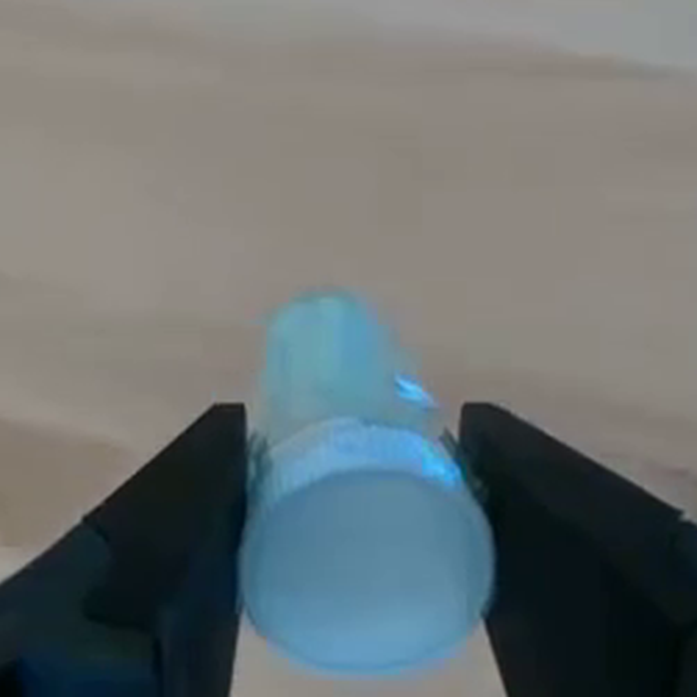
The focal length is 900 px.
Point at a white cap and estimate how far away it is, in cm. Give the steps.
Position in the image: (365, 553)
Edges: (248, 528), (491, 574)
Span in pixels = √((491 - 248)² + (574 - 528)²) = 247 px
Physical span ≈ 2.4 cm
Distance from the camera = focal length × physical span / span in pixels = 900 × 2.4 / 247 = 8.7 cm
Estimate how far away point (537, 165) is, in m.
0.249
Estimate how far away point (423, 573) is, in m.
0.089
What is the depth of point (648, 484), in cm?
25.3
